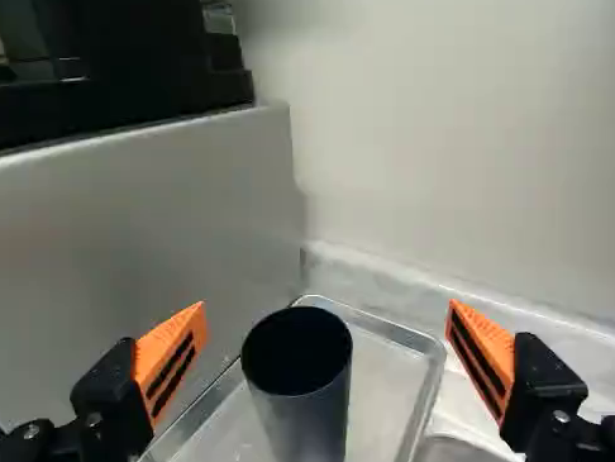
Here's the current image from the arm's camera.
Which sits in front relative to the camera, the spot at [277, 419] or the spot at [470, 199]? The spot at [277, 419]
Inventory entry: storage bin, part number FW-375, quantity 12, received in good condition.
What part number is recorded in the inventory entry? FW-375
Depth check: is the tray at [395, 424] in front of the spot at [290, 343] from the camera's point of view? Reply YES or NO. NO
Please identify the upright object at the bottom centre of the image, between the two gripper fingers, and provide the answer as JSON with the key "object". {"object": "dark cup"}
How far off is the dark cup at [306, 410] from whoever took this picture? 206 millimeters
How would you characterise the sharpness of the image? Somewhat soft, with limited fine detail
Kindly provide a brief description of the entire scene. A dark, open-topped cylindrical cup stands in a shallow metal tray on a pale counter, close to a plain light wall. A grey panel with a black object above it occupies the left side. Two orange and black gripper fingers extend into view from the lower left and lower right.
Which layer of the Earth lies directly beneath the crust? The mantle
